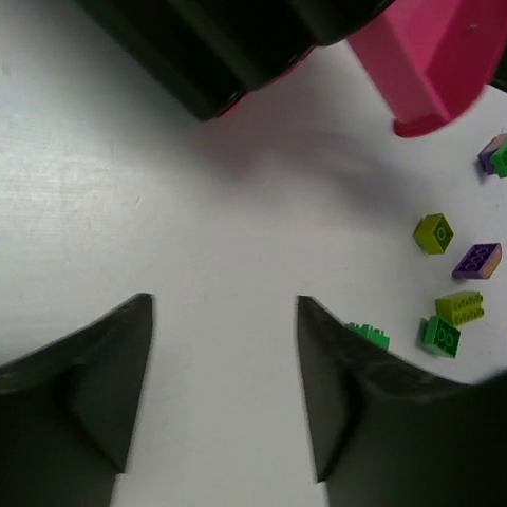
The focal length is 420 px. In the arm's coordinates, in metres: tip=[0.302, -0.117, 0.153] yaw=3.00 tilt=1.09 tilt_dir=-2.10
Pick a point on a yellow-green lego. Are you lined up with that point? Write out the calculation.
Yellow-green lego: at (461, 308)
Spot straight below the gripper: (100, 298)
Gap right in the image ~ 0.390 m
Gap up in the image ~ -0.014 m
Image right, in the arm's axes = (cos(yaw), sin(yaw)) = (cos(3.00), sin(3.00)) = (-0.990, 0.141)
Image up, in the arm's axes = (-sin(yaw), cos(yaw)) = (-0.141, -0.990)
Move = gap right * image right + gap up * image up = 0.390 * (-0.990, 0.141) + (-0.014) * (-0.141, -0.990) = (-0.384, 0.069) m
Target = tip + move = (0.302, -0.117) + (-0.384, 0.069) = (-0.082, -0.048) m
Distance to move = sqrt((-0.384)**2 + 0.069**2) = 0.390 m
Lined up (within 0.02 m)? 0.390 >= 0.02, so no
